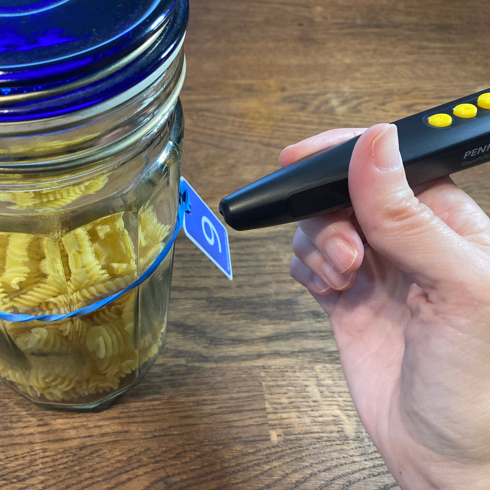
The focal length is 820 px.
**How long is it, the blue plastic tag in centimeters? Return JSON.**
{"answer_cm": 4}

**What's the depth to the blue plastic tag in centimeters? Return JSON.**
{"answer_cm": 30}

